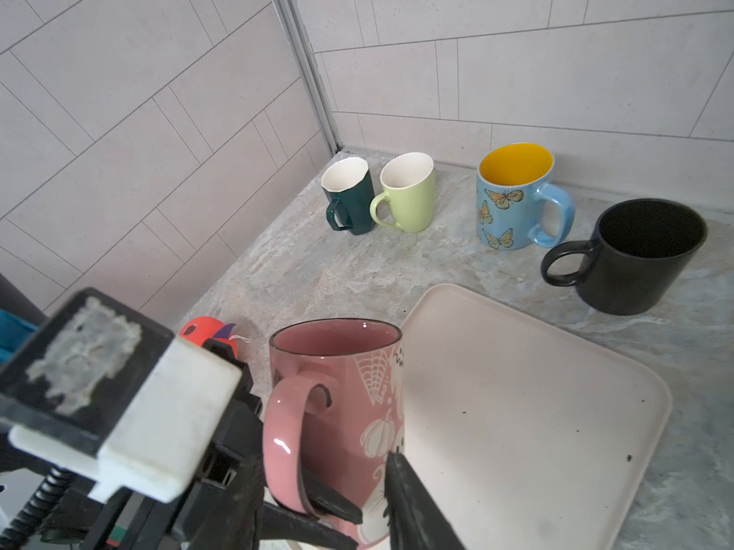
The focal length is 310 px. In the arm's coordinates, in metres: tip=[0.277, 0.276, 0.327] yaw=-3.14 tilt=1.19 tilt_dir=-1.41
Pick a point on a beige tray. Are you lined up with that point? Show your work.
Beige tray: pixel (536, 415)
Going straight down, the gripper lands at: (429, 541)
Offset right in the picture ≈ 0.139 m
Offset up in the picture ≈ 0.101 m
Picture right, in the arm's axes = (cos(yaw), sin(yaw)) = (cos(-3.14), sin(-3.14)) = (-1.000, -0.002)
Picture up, in the arm's axes = (-sin(yaw), cos(yaw)) = (0.002, -1.000)
Move = offset right × picture right + offset up × picture up = 0.139 × (-1.000, -0.002) + 0.101 × (0.002, -1.000) = (-0.139, -0.101) m
Target = tip + move = (0.277, 0.276) + (-0.139, -0.101) = (0.138, 0.175) m
Distance to move = √((-0.139)² + (-0.101)²) = 0.172 m
Lined up (within 0.02 m)? 0.172 ≥ 0.02, so no
